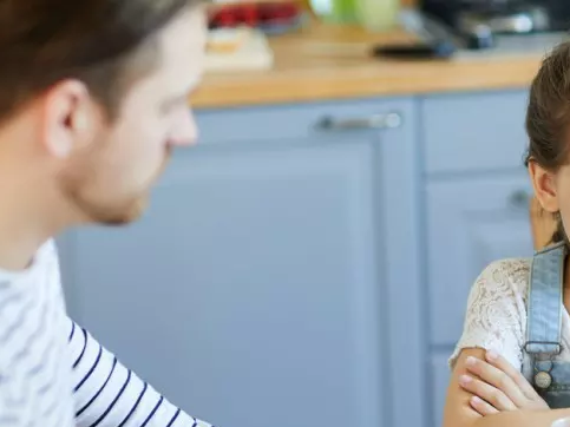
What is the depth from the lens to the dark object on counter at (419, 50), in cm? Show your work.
Edge pixels: (371, 52), (456, 49)
Actual size parallel to the image plane ≈ 13.3 cm
Size in the image = √((456 - 371)² + (52 - 49)²) = 85 px
Focal length ≈ 2300 px
Depth = focal length × actual size / size in the image = 2300 × 13.3 / 85 = 359.9 cm
